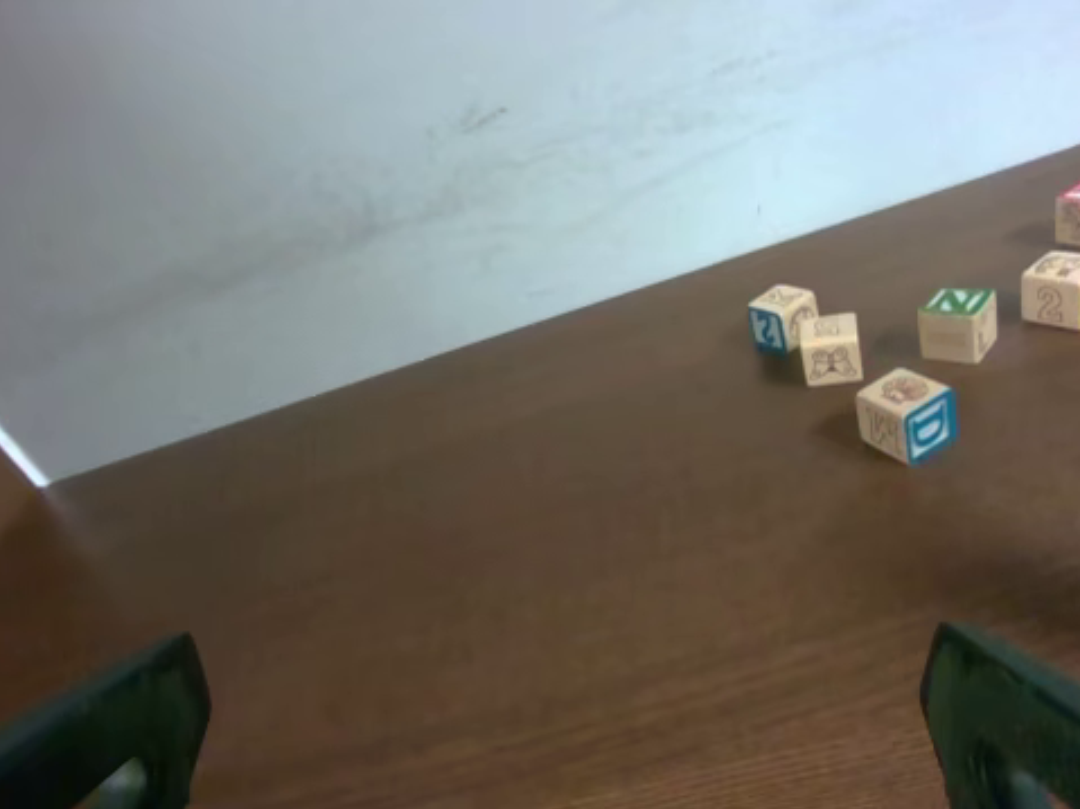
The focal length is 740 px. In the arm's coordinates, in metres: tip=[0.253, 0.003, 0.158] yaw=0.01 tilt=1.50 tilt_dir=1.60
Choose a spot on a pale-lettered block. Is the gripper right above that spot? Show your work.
Pale-lettered block: pixel (1067, 289)
Going straight down, the gripper lands: below the picture
Offset right in the picture ≈ 0.226 m
Offset up in the picture ≈ 0.291 m
Picture right, in the arm's axes = (cos(yaw), sin(yaw)) = (cos(0.01), sin(0.01)) = (1.000, 0.010)
Picture up, in the arm's axes = (-sin(yaw), cos(yaw)) = (-0.010, 1.000)
Move = offset right * picture right + offset up * picture up = 0.226 * (1.000, 0.010) + 0.291 * (-0.010, 1.000) = (0.223, 0.293) m
Target = tip + move = (0.253, 0.003) + (0.223, 0.293) = (0.476, 0.296) m
Length of the move = sqrt(0.223^2 + 0.293^2) = 0.368 m
Lined up (within 0.02 m)? 0.368 >= 0.02, so no
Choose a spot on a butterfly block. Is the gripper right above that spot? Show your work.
Butterfly block: pixel (957, 316)
Going straight down, the gripper lands: below the picture
Offset right in the picture ≈ 0.169 m
Offset up in the picture ≈ 0.288 m
Picture right, in the arm's axes = (cos(yaw), sin(yaw)) = (cos(0.01), sin(0.01)) = (1.000, 0.010)
Picture up, in the arm's axes = (-sin(yaw), cos(yaw)) = (-0.010, 1.000)
Move = offset right * picture right + offset up * picture up = 0.169 * (1.000, 0.010) + 0.288 * (-0.010, 1.000) = (0.166, 0.290) m
Target = tip + move = (0.253, 0.003) + (0.166, 0.290) = (0.419, 0.293) m
Length of the move = sqrt(0.166^2 + 0.290^2) = 0.334 m
Lined up (within 0.02 m)? 0.334 >= 0.02, so no
